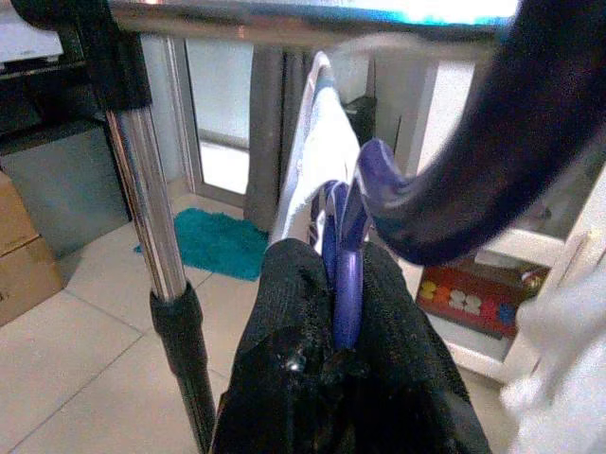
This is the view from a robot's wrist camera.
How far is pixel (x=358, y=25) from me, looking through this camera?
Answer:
12 centimeters
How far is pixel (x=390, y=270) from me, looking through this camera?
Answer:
7 centimeters
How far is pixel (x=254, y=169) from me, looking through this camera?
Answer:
122 centimeters
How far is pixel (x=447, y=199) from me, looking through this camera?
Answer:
6 centimeters
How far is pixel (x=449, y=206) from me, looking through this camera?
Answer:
6 centimeters
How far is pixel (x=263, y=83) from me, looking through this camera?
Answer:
109 centimeters
